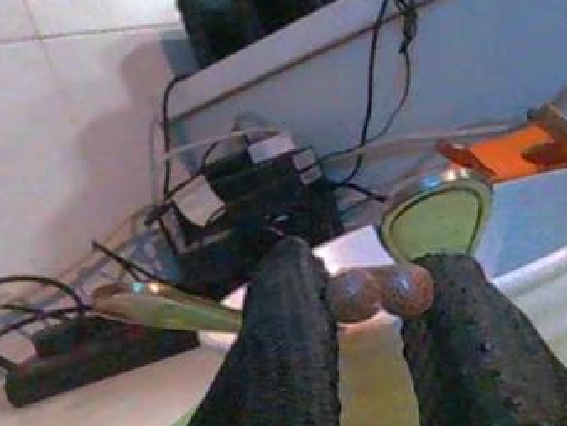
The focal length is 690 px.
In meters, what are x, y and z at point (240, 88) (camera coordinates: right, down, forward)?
(-0.051, -0.149, 0.817)

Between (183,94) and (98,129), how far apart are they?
0.115 meters

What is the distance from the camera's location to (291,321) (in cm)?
7.9

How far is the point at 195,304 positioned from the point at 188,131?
76.8cm

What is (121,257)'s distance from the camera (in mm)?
785

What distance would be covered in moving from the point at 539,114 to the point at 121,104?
0.650 meters

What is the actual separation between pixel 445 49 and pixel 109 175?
0.418 meters

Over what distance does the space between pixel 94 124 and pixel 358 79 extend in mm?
324

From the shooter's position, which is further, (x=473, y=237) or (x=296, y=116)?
(x=296, y=116)

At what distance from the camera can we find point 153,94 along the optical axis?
899mm

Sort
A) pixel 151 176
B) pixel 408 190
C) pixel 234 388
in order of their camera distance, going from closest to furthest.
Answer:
pixel 234 388 < pixel 408 190 < pixel 151 176

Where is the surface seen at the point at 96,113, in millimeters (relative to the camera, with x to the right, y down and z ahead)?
(-225, -120, 827)

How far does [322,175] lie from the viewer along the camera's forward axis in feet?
2.423

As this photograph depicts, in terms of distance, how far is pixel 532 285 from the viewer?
0.539 feet

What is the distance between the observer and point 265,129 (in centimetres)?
81.3

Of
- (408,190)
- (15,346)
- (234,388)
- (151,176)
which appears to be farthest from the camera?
(151,176)

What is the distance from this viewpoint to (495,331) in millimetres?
74

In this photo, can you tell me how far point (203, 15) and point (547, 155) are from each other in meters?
0.612

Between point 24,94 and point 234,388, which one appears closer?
point 234,388

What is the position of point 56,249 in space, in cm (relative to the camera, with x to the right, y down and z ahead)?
(-24.6, 4.0, 74.2)

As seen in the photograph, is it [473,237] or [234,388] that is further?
[473,237]

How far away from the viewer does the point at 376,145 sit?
72.3 cm

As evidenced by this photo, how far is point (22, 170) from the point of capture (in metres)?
0.737
